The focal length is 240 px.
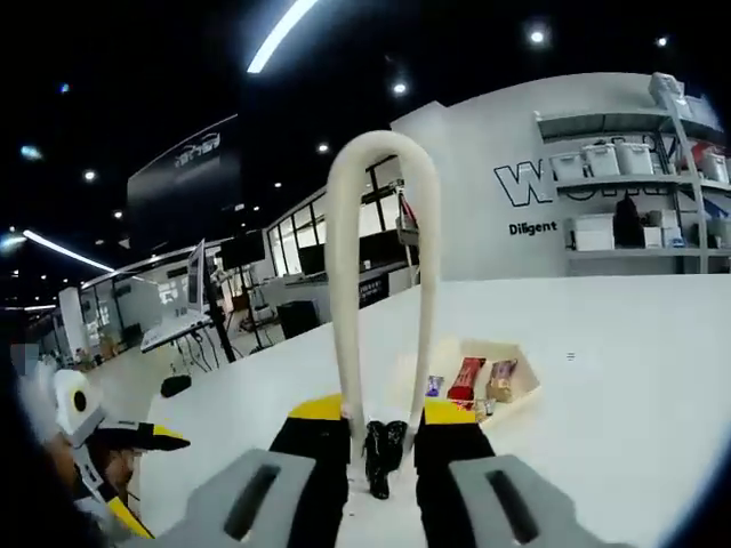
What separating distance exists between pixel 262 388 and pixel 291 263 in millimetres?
5301

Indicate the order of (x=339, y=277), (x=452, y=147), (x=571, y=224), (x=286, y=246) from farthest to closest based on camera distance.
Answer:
(x=286, y=246), (x=452, y=147), (x=571, y=224), (x=339, y=277)

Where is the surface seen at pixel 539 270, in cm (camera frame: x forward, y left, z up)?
(201.2, -161.8, 17.9)

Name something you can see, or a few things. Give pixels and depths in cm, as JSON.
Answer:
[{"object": "container", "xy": [482, 380], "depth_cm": 29.2}]

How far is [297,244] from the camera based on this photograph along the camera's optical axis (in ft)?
17.252

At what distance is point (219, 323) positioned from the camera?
0.748m

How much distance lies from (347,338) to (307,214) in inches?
206.70

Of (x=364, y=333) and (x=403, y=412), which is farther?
(x=364, y=333)

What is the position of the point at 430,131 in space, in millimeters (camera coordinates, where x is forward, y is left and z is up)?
(2246, -586, 1755)

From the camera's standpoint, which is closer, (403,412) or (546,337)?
(403,412)

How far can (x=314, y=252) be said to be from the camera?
272.4 centimetres

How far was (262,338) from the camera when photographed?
3475 millimetres

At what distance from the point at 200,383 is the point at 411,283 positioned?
2.400 meters

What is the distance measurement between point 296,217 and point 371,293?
3706 millimetres

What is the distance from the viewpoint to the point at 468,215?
7.786 feet

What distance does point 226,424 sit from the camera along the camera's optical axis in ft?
0.934

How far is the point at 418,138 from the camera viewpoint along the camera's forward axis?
2.354 metres

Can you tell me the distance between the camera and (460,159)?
2226mm
